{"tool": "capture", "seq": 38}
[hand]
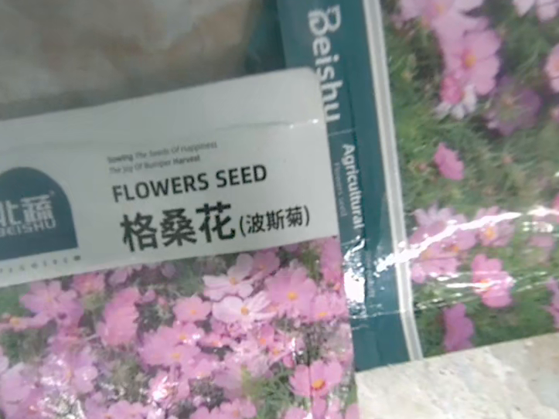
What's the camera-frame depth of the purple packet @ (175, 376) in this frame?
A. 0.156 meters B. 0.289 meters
A

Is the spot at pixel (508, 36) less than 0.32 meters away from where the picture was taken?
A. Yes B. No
A

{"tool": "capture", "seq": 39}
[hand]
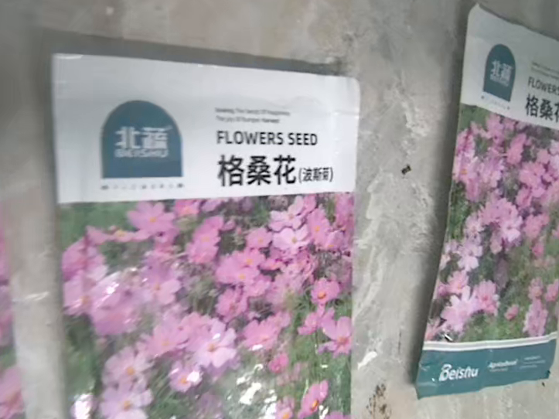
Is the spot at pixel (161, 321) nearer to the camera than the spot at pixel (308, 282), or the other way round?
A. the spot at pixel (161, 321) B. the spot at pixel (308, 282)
A

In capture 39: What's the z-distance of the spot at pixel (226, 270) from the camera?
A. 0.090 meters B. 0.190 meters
B

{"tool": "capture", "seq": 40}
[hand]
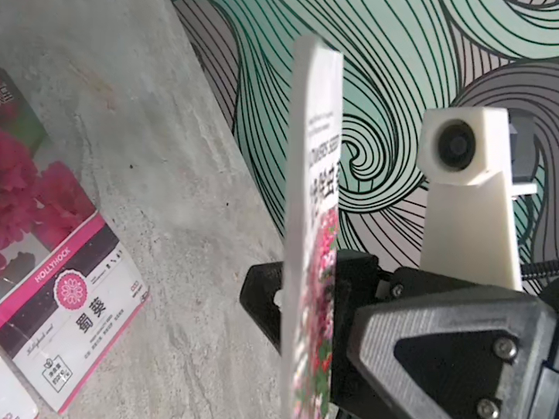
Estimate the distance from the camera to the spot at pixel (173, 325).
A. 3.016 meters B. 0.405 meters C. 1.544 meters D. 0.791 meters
B

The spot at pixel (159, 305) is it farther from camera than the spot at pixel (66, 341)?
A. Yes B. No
A

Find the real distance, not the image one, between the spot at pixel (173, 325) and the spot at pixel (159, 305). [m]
0.019 meters

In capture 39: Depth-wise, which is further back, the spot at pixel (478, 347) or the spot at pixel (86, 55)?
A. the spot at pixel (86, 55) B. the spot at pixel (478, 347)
B

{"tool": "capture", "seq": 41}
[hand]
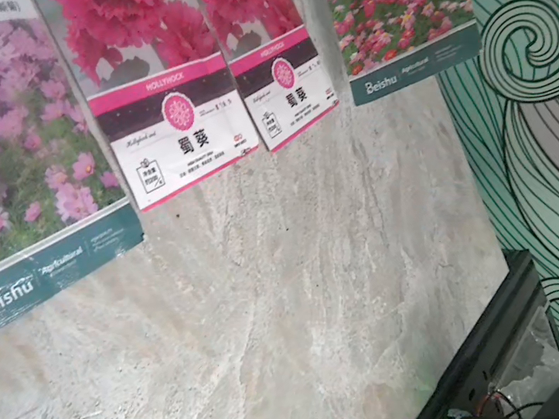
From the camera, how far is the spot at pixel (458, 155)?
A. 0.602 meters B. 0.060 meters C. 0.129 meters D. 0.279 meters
A

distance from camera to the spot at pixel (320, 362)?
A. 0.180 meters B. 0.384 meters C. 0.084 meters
B

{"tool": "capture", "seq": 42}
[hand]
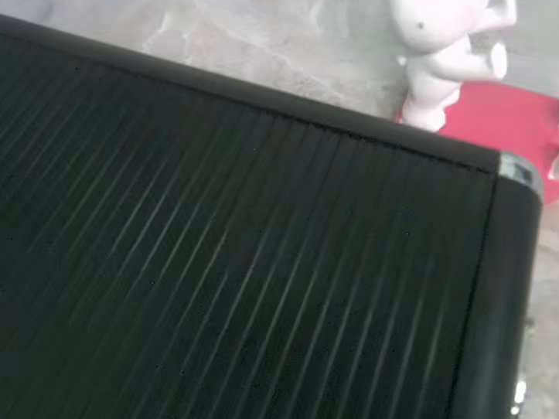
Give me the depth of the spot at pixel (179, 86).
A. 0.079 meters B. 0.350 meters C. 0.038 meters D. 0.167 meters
D

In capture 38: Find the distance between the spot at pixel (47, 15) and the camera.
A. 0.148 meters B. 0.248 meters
A

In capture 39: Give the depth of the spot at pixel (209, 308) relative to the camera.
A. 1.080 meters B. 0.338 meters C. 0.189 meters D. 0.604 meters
C

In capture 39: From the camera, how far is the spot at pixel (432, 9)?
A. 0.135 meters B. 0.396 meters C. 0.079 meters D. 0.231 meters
D

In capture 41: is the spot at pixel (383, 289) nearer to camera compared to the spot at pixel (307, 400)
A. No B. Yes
A

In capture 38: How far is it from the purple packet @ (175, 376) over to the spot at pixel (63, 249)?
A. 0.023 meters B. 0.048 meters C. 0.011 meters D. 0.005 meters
B

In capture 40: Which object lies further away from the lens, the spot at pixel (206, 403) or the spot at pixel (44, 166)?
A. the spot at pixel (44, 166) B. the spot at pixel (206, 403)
B

